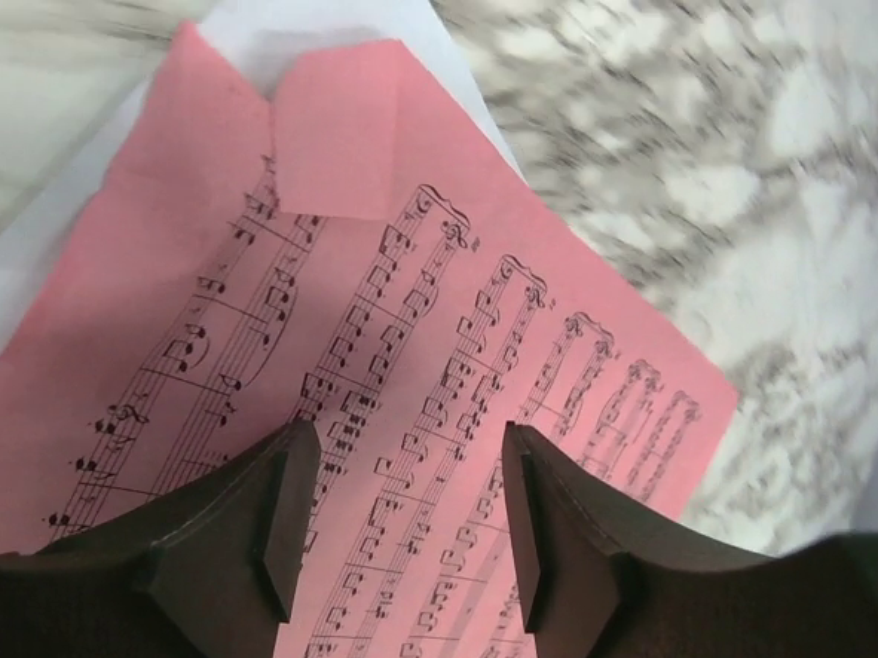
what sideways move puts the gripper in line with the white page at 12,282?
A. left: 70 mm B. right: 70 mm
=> A
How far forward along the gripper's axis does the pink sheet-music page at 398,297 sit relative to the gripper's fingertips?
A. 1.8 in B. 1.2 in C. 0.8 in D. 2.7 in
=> B
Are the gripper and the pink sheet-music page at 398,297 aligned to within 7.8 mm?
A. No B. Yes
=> A
